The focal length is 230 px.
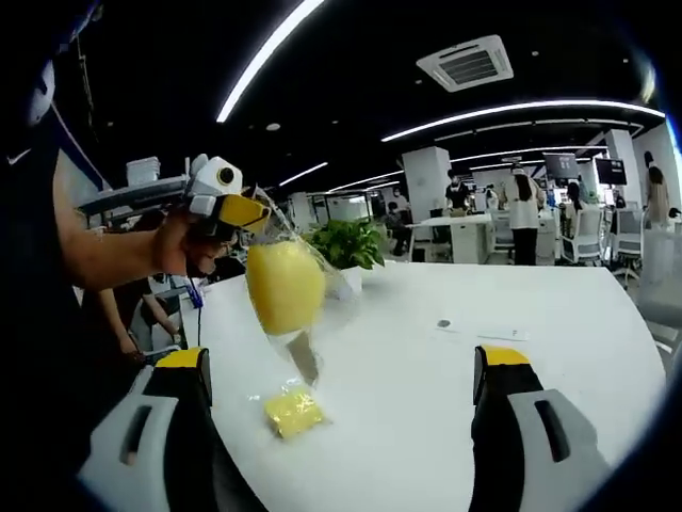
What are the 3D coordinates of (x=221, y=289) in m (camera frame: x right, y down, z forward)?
(-0.849, 0.266, 1.392)

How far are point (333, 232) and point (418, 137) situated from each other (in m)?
4.999

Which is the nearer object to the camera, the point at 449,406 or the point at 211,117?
the point at 449,406

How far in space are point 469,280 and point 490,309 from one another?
281 millimetres

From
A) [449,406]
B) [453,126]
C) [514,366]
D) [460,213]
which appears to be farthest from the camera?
[453,126]

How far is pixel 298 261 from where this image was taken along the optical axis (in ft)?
0.494

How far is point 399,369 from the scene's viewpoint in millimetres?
430

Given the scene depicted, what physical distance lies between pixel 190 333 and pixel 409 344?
836mm

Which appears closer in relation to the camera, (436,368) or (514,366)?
(514,366)

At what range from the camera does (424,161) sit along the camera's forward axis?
5344 millimetres

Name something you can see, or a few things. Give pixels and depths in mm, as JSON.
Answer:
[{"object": "bagged yellow block", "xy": [283, 286], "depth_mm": 148}]

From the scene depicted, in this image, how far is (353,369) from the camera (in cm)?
46.3

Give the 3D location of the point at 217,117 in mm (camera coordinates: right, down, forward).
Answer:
(-1626, -1743, 2214)

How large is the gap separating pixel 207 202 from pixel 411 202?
6.083 metres

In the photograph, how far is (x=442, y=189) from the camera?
5.174 m

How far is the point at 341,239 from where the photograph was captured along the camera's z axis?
836mm

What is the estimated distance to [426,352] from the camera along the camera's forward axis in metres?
0.464

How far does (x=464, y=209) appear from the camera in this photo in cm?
372.8
